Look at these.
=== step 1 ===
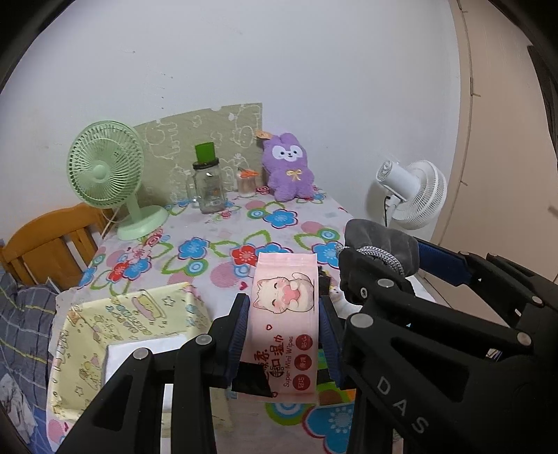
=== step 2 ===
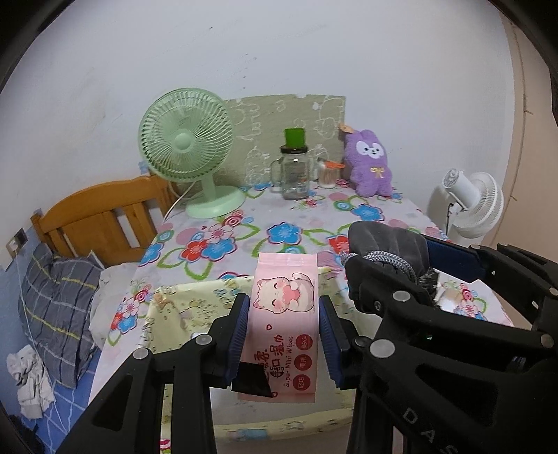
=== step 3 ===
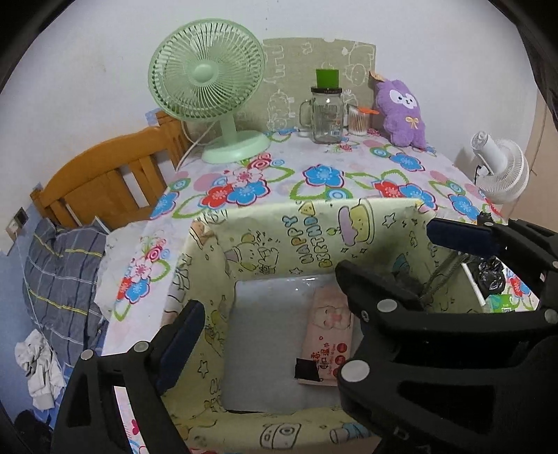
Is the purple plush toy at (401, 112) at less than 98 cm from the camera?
yes
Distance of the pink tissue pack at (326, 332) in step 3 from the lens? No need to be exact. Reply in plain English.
The pink tissue pack at (326, 332) in step 3 sits 17 cm from the camera.
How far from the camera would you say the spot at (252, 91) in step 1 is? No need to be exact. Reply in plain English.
The distance between the lens and the spot at (252, 91) in step 1 is 53 cm.
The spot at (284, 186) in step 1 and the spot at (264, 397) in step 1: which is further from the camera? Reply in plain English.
Comparing how far the spot at (284, 186) in step 1 and the spot at (264, 397) in step 1 are from the camera, the farther is the spot at (284, 186) in step 1.
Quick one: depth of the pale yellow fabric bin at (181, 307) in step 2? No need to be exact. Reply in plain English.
Seen from the camera, the pale yellow fabric bin at (181, 307) in step 2 lies at a depth of 23 cm.
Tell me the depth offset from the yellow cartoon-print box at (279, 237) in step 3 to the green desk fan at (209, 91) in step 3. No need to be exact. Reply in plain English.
With the yellow cartoon-print box at (279, 237) in step 3 set to zero depth, the green desk fan at (209, 91) in step 3 sits at 11 cm.
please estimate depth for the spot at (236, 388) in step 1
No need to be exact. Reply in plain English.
The depth at the spot at (236, 388) in step 1 is 9 cm.
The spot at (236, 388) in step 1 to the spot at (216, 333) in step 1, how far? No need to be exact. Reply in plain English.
A straight line from the spot at (236, 388) in step 1 to the spot at (216, 333) in step 1 would be 4 cm long.
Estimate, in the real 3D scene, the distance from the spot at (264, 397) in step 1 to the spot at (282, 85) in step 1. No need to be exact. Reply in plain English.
Measured point to point, the spot at (264, 397) in step 1 and the spot at (282, 85) in step 1 are 73 cm apart.
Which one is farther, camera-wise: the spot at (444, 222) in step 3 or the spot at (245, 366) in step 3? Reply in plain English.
Out of the spot at (444, 222) in step 3 and the spot at (245, 366) in step 3, the one further from the camera is the spot at (245, 366) in step 3.
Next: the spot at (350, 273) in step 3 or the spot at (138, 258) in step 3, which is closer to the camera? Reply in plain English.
Of the spot at (350, 273) in step 3 and the spot at (138, 258) in step 3, the camera is closer to the spot at (350, 273) in step 3.
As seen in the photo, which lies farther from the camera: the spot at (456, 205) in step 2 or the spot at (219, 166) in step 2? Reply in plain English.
When the spot at (456, 205) in step 2 and the spot at (219, 166) in step 2 are compared by camera distance, the farther is the spot at (456, 205) in step 2.
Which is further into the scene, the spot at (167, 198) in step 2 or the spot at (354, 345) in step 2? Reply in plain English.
Of the spot at (167, 198) in step 2 and the spot at (354, 345) in step 2, the camera is farther from the spot at (167, 198) in step 2.
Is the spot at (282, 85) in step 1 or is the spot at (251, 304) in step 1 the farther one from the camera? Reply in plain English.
Of the spot at (282, 85) in step 1 and the spot at (251, 304) in step 1, the one with the larger depth is the spot at (282, 85) in step 1.
